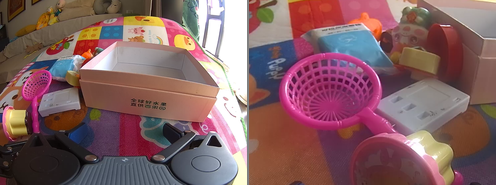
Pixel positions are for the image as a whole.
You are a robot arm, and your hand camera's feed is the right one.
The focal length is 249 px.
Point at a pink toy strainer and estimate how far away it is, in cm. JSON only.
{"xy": [330, 92], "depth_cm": 21.9}
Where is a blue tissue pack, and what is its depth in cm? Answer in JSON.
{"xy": [351, 46], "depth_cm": 23.8}
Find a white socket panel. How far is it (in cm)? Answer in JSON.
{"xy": [423, 104], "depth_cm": 20.1}
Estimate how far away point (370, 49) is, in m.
0.244
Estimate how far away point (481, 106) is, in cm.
23.1
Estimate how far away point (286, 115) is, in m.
0.218
